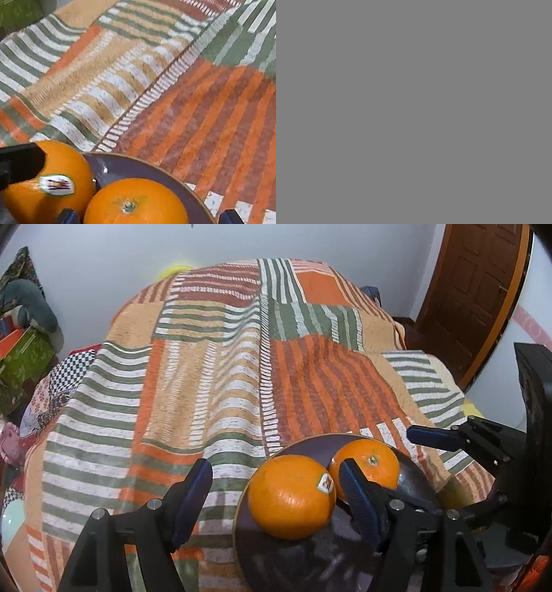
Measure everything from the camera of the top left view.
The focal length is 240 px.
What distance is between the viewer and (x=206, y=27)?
325 mm

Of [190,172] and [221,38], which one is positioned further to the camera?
[221,38]

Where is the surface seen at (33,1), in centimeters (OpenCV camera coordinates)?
(-68.1, -76.0, 134.8)

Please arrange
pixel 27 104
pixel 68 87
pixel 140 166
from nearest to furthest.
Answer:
pixel 140 166 → pixel 27 104 → pixel 68 87

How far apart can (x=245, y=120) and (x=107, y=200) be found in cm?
16.2

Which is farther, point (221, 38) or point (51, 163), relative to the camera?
point (221, 38)

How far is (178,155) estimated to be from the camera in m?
0.197

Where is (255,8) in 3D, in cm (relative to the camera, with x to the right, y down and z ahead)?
(21.9, -21.0, 38.9)

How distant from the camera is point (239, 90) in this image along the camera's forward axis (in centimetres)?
25.3

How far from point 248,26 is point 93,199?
1.210ft

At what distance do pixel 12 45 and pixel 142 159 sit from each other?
0.288 m

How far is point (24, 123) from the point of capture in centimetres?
25.1

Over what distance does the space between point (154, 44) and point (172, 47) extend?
0.074 m

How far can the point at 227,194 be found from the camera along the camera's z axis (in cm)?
16.4

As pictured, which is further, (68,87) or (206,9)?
(206,9)

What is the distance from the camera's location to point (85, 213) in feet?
0.439

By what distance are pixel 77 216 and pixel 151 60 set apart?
0.204 m

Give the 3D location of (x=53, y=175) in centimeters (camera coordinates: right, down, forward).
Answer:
(-5.1, 3.7, 13.3)

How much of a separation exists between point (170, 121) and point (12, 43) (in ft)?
0.926

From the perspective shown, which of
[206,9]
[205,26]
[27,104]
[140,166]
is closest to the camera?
[140,166]

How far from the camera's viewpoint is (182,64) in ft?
0.952

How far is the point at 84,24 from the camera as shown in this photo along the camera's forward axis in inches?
15.27

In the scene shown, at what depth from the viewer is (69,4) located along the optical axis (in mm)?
417
